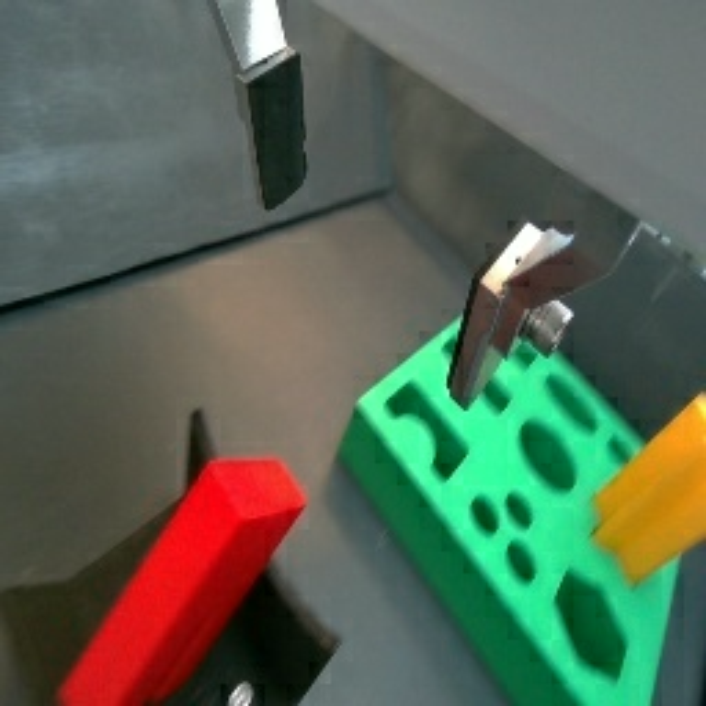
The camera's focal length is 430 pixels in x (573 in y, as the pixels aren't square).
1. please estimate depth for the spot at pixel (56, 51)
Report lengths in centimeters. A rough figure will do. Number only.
34
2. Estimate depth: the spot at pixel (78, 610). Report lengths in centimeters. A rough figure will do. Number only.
23
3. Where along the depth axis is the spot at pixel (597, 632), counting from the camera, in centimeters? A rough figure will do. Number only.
30
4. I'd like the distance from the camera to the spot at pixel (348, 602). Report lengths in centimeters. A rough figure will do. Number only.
29
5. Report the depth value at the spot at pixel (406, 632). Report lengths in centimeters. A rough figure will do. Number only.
29
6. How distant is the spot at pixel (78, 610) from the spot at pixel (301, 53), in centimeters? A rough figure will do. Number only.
47
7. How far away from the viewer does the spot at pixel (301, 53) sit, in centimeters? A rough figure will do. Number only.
51
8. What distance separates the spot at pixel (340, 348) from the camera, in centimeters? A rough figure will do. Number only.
41
